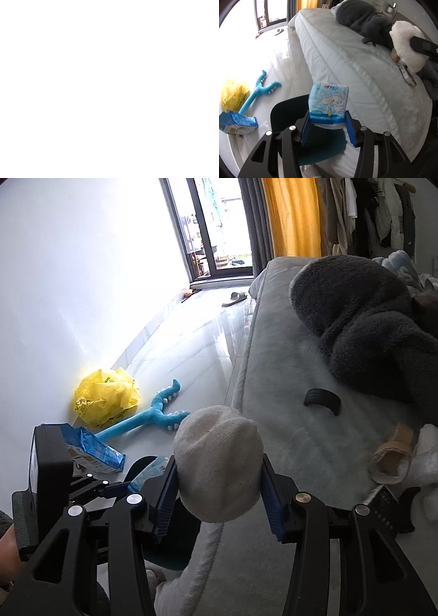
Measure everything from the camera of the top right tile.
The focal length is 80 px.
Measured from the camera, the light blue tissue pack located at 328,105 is 11.3 cm away.
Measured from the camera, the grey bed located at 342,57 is 19.2 cm away.
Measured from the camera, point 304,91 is 59.6 cm away.
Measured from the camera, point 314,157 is 21.2 cm away.
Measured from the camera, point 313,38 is 30.2 cm away.
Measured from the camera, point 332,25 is 27.4 cm away.
